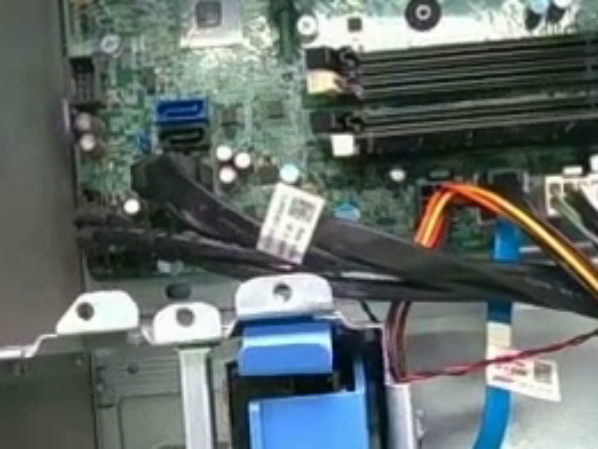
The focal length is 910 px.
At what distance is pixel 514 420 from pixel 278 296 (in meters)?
0.177

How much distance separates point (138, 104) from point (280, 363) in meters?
0.172

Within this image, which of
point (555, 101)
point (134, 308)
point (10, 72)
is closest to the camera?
point (134, 308)

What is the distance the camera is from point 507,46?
30.3 cm

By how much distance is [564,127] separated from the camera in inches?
11.19

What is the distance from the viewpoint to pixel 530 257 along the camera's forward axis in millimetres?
268

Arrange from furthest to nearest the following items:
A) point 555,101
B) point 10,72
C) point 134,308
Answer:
point 555,101 > point 10,72 > point 134,308

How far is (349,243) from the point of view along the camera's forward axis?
238mm

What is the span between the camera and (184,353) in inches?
6.54

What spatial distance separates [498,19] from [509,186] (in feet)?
0.211

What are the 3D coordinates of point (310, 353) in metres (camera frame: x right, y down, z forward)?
(0.002, 0.023, 0.160)

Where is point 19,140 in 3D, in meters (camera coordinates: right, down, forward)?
(-0.073, -0.022, 0.243)

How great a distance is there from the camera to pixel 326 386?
0.546 feet

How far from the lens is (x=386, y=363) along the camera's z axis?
17.7 centimetres

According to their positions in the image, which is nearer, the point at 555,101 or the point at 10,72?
the point at 10,72

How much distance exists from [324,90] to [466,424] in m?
0.125

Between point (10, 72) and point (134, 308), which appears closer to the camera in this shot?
point (134, 308)

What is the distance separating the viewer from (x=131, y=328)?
0.540 ft

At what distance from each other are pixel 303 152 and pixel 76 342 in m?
0.150

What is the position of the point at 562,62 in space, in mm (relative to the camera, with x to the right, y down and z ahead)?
(85, -51, 299)

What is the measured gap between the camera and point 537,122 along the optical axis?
279 millimetres

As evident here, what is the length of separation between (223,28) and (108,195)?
0.223 ft
